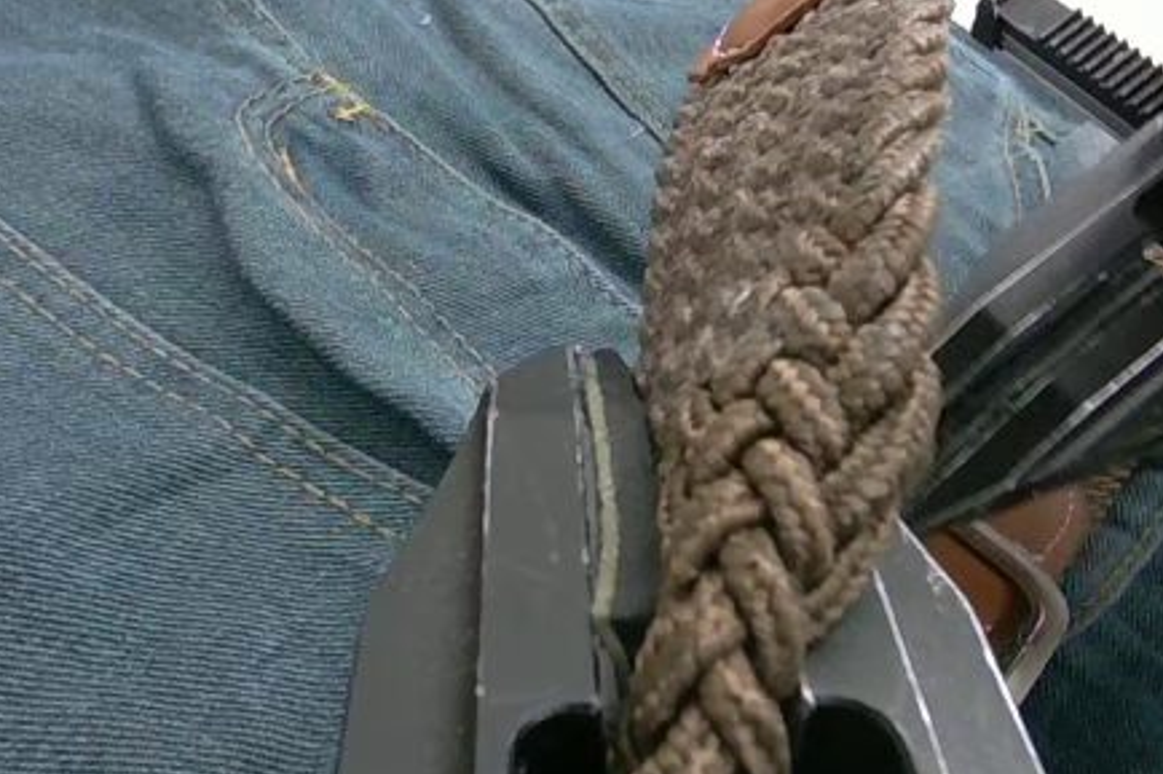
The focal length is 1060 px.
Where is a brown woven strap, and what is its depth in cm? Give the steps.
Location: (789, 293)
Edges: (648, 405), (931, 431)
Span in the image = sqrt((931 - 648)^2 + (431 - 405)^2) = 284 px
Physical span: about 1.8 cm
Distance = focal length * physical span / span in the image = 1060 * 1.8 / 284 = 6.7 cm
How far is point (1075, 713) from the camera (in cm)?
18.3
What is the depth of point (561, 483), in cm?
6.8
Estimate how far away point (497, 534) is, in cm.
6.5
